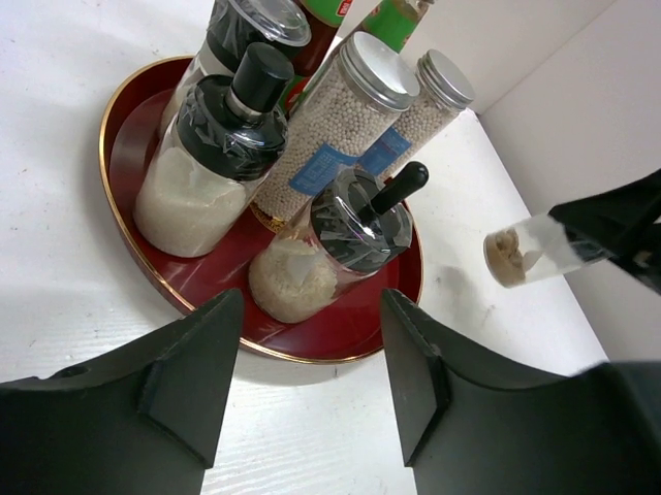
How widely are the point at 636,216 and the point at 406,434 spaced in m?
0.312

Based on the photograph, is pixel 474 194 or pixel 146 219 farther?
pixel 474 194

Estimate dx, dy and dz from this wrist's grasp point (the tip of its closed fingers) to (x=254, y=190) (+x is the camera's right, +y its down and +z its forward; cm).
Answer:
(-3.6, -5.4, 8.9)

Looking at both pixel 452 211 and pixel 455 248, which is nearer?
pixel 455 248

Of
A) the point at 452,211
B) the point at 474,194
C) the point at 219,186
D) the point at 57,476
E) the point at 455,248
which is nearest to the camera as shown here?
the point at 57,476

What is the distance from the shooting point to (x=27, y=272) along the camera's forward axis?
8.58 inches

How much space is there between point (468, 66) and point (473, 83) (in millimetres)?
53

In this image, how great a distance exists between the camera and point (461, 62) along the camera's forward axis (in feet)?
2.501

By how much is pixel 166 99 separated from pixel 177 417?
318 millimetres

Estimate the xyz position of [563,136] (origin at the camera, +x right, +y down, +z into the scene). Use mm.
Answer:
(465, -226, 770)

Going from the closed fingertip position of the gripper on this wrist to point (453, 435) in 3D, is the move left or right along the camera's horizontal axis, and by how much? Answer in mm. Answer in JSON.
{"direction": "right", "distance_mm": 27}

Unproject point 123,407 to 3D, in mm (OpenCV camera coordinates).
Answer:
(-32, 25, 65)

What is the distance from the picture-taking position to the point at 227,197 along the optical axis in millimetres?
232

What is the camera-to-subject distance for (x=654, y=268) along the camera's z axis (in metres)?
0.311

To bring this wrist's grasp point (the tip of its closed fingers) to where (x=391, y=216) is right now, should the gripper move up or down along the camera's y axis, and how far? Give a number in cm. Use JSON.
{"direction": "up", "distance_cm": 3.9}

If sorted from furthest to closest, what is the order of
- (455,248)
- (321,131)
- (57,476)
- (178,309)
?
(455,248)
(321,131)
(178,309)
(57,476)

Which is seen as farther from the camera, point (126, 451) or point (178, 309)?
point (178, 309)

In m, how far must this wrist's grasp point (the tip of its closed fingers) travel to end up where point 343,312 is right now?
0.192

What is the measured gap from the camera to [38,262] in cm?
22.4

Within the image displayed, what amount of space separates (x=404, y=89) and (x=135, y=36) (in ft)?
0.855

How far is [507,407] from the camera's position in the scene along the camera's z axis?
47 millimetres

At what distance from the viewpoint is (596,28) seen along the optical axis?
74.0cm

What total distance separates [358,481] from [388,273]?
0.624ft

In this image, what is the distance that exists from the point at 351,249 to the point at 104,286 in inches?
5.84

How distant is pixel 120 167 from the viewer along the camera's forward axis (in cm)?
27.9

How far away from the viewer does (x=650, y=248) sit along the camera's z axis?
316 millimetres

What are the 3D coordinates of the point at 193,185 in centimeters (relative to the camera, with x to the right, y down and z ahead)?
(-7.1, -3.8, 22.1)
